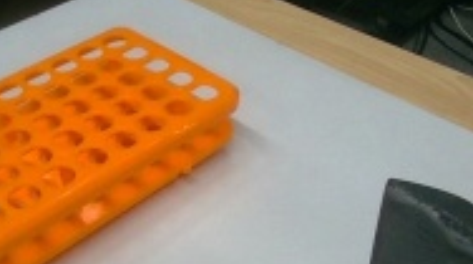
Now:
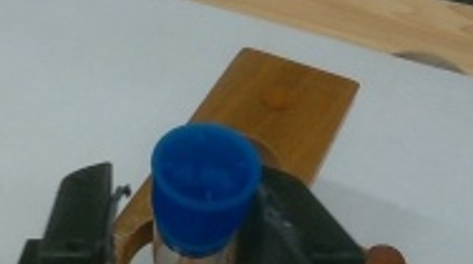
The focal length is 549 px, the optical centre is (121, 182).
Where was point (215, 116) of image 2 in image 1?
out of view
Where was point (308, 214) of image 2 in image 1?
on the gripper
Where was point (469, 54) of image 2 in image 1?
out of view
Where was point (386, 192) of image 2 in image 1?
out of view
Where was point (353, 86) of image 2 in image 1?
out of view
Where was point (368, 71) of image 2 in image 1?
out of view
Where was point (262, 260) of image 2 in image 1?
on the gripper
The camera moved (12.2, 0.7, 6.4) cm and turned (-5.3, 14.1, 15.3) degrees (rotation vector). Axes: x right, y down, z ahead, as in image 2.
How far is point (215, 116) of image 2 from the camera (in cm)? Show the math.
Same point in image 1: out of view, so can't triangulate
Depth ≈ 14.4 cm
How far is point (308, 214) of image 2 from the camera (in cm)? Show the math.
Same point in image 1: it moves with the camera, so can't triangulate
Depth ≈ 8.1 cm
